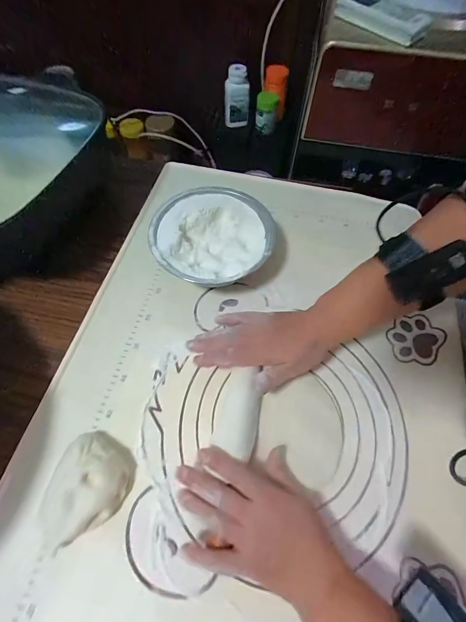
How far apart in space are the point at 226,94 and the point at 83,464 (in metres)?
0.743

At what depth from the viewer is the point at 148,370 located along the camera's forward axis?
0.388 m

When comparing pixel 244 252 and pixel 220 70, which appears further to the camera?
pixel 220 70

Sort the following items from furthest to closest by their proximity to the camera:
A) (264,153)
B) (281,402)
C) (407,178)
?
(264,153) > (407,178) > (281,402)

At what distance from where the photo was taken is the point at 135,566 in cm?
29.7

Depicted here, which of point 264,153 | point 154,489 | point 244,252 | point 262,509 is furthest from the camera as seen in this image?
point 264,153

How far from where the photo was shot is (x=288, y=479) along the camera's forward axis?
31.2 cm

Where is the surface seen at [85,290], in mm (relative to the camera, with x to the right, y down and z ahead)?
(-210, -29, 440)

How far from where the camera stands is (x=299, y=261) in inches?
18.40

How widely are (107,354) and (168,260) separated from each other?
144 millimetres

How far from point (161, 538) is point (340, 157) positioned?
0.614m

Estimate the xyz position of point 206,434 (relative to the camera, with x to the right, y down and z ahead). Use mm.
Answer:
(-31, 144, 359)

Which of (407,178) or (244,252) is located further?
(407,178)

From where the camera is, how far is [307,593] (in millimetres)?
257

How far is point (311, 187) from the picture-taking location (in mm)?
543

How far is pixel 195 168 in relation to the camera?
55.5 cm

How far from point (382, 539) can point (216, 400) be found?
0.219 metres

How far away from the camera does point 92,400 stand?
0.367 meters

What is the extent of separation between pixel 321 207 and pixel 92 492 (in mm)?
505

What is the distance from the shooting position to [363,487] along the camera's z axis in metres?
0.331

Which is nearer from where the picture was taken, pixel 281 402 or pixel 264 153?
pixel 281 402

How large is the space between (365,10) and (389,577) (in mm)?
652

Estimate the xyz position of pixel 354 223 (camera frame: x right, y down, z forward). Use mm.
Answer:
(203, -145, 514)
